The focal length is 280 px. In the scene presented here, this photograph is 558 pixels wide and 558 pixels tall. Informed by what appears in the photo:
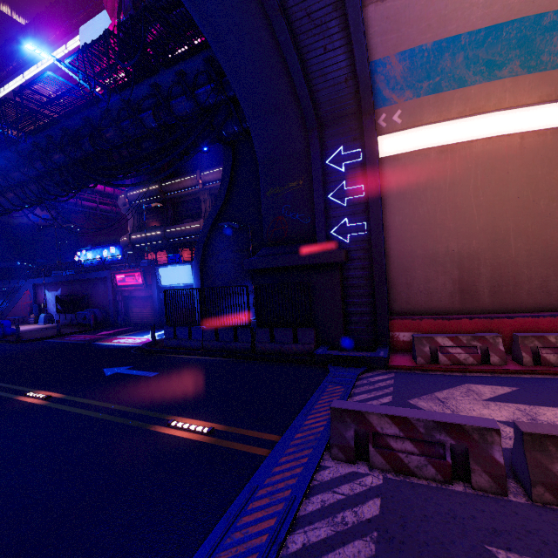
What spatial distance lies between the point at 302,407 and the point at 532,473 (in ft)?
13.9

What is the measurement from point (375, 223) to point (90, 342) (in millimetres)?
18023

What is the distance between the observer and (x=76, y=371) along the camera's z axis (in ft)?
36.9

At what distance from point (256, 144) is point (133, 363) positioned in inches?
430

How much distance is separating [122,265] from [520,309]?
85.4ft

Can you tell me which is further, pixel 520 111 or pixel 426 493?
pixel 520 111

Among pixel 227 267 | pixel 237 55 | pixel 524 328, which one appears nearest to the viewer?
pixel 524 328

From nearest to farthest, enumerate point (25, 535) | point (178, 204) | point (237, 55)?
point (25, 535), point (237, 55), point (178, 204)

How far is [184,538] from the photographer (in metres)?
3.55

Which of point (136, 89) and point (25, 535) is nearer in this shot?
point (25, 535)

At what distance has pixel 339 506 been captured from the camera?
3.88 meters

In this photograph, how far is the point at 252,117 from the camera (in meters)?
11.8

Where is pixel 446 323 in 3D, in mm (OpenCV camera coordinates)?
(5992, 1572, 9961)

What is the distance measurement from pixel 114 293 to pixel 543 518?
27322 millimetres

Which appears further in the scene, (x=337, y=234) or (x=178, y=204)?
(x=178, y=204)

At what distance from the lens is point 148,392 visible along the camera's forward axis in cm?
850

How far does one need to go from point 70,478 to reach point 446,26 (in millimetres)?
14653

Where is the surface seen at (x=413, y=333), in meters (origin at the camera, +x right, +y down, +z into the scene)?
(4.99, 2.02, 10.34)

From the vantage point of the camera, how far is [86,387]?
30.6 feet

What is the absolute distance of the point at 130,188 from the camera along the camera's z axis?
31.2 meters

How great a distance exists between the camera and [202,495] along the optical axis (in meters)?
4.24

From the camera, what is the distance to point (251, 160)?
16.2 metres

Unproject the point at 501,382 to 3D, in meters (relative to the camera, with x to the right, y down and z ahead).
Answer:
(6.03, 2.80, 7.55)
